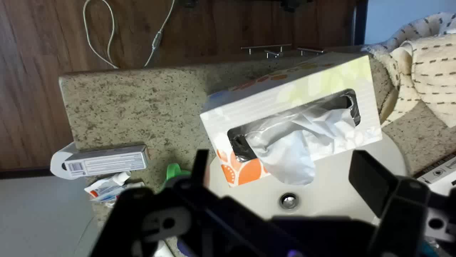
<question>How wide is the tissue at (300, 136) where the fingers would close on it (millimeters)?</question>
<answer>87mm</answer>
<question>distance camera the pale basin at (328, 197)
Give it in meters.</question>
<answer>0.668m</answer>
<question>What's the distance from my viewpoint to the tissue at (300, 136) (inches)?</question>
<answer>13.3in</answer>
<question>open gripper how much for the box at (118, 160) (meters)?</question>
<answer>0.043m</answer>
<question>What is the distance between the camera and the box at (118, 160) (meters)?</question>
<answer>0.464m</answer>
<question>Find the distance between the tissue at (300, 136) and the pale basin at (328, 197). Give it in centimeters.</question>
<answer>40.3cm</answer>
